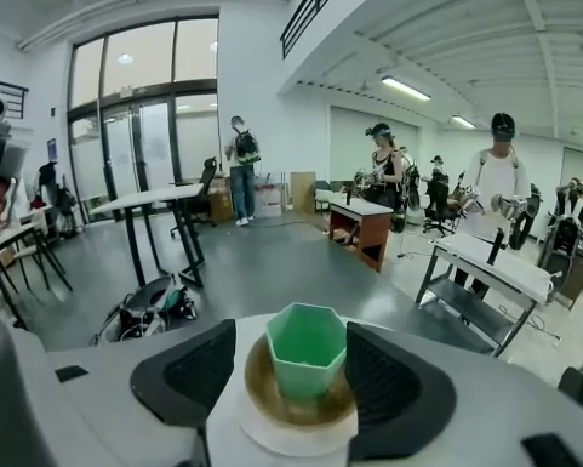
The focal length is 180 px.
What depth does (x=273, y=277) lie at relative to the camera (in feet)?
5.120

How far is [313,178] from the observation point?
3.860 metres

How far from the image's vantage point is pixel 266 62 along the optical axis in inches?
107.12

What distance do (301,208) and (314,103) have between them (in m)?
2.275

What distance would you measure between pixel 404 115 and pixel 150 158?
6.163 metres

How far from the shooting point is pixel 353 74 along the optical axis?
2.596m

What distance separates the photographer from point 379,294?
1355mm

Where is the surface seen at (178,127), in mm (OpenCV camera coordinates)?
(-2150, -2023, 2867)

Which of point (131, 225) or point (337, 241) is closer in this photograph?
point (131, 225)

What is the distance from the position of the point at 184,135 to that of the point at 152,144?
66.4 centimetres

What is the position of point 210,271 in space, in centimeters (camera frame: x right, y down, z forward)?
(-75.7, 35.3, 160.1)

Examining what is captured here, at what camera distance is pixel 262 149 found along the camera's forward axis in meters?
3.375

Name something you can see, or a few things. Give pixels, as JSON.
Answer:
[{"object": "brown bowl", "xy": [297, 398]}, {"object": "green hexagonal cup", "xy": [308, 349]}, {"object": "white plate", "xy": [290, 437]}]

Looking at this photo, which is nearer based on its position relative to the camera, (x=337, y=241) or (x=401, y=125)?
(x=337, y=241)

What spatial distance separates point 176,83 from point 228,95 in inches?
41.48

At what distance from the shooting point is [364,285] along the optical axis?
57.56 inches

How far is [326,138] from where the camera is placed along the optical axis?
3720mm

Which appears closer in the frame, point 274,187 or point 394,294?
point 394,294
